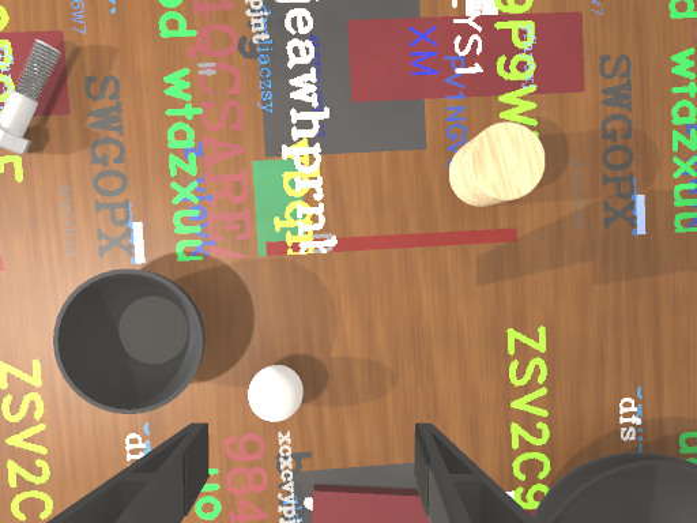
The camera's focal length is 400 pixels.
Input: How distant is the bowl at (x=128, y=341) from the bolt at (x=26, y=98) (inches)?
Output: 7.1 inches.
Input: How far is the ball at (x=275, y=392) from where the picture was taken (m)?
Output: 0.271 metres.
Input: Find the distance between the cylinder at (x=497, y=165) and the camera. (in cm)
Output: 26.0 centimetres.
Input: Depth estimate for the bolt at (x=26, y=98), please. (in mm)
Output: 276 millimetres.
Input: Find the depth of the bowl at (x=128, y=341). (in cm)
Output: 29.9 centimetres.
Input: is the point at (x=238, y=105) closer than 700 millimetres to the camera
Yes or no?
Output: Yes.
